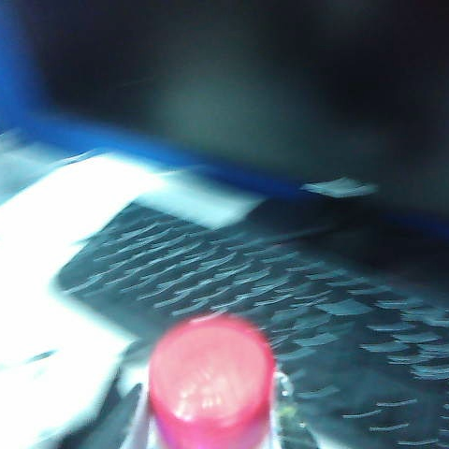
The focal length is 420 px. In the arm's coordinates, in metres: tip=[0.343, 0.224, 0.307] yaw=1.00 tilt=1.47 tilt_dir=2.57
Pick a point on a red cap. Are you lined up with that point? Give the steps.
Red cap: at (212, 362)
Going straight down, the gripper lands at: (208, 388)
Gap right in the image ≈ 0.001 m
Gap up in the image ≈ 0.006 m
Image right, in the arm's axes = (cos(yaw), sin(yaw)) = (cos(1.00), sin(1.00)) = (0.540, 0.841)
Image up, in the arm's axes = (-sin(yaw), cos(yaw)) = (-0.841, 0.540)
Move = gap right · image right + gap up · image up = 0.001 · (0.540, 0.841) + 0.006 · (-0.841, 0.540) = (-0.005, 0.004) m
New position = tip + move = (0.343, 0.224) + (-0.005, 0.004) = (0.338, 0.228) m
Length of the move = √((-0.005)² + 0.004²) = 0.006 m
Lined up (within 0.02 m)? 0.006 < 0.02, so yes
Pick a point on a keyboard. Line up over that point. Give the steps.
Keyboard: at (389, 369)
Going straight down, the gripper lands at: (208, 388)
Gap right in the image ≈ 0.106 m
Gap up in the image ≈ 0.136 m
Image right, in the arm's axes = (cos(yaw), sin(yaw)) = (cos(1.00), sin(1.00)) = (0.540, 0.841)
Image up, in the arm's axes = (-sin(yaw), cos(yaw)) = (-0.841, 0.540)
Move = gap right · image right + gap up · image up = 0.106 · (0.540, 0.841) + 0.136 · (-0.841, 0.540) = (-0.057, 0.163) m
New position = tip + move = (0.343, 0.224) + (-0.057, 0.163) = (0.286, 0.387) m
Length of the move = √((-0.057)² + 0.163²) = 0.173 m
Lined up to begin with (within 0.02 m)? 0.173 ≥ 0.02, so no
